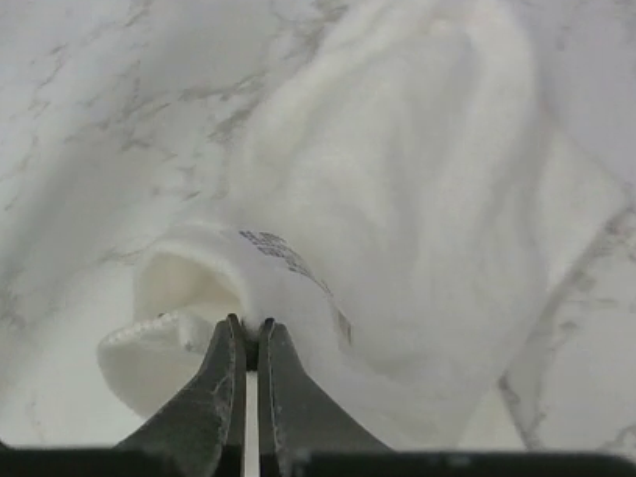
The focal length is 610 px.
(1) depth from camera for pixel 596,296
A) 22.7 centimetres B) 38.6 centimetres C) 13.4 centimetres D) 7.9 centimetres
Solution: B)
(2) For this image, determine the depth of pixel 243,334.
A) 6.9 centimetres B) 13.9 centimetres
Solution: B)
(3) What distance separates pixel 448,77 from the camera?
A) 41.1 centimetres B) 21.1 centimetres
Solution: A)
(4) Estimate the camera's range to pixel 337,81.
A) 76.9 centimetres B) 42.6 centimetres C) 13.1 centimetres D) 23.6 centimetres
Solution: B)
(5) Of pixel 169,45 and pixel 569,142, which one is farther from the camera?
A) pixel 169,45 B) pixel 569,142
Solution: A)
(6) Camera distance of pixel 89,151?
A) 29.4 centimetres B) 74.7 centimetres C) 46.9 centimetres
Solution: C)
